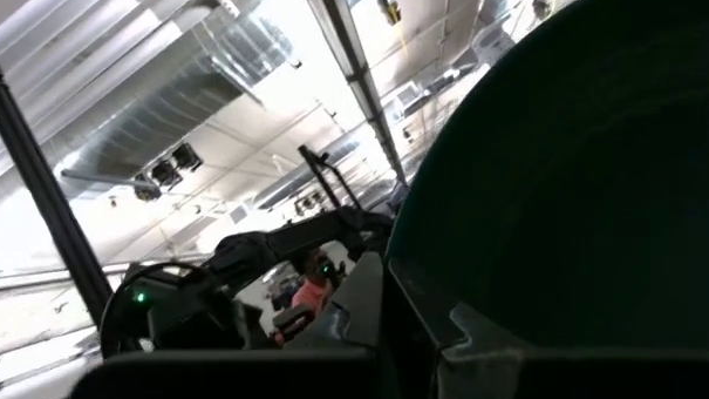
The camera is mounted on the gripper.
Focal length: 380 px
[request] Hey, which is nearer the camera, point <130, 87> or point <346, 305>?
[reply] point <346, 305>
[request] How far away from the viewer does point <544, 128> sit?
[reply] 0.14 m
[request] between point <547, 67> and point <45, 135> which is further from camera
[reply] point <45, 135>
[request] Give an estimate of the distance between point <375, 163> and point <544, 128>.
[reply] 4.79 m
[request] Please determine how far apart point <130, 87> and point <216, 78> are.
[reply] 0.58 m
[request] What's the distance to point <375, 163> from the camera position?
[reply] 4.91 m
